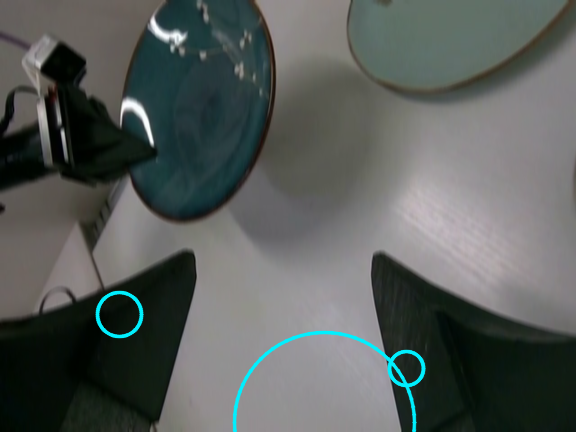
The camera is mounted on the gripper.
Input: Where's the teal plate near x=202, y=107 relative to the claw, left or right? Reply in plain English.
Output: To grasp the teal plate near x=202, y=107, the jaws have to slide left.
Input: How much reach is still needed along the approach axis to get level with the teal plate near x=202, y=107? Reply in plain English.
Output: The along-axis distance from the fingertips to the teal plate near x=202, y=107 works out to 0.210 m.
